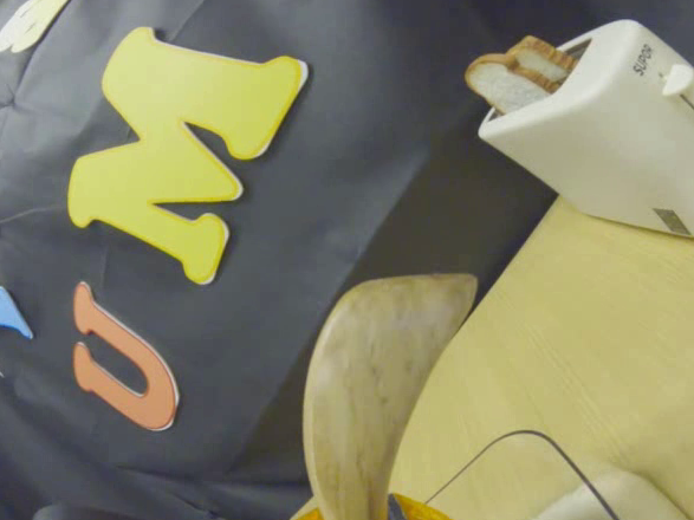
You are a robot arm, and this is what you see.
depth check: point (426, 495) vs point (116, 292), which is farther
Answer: Point (116, 292).
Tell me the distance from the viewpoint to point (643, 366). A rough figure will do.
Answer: 22 cm.
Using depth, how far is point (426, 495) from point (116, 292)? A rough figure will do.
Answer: 55 cm.
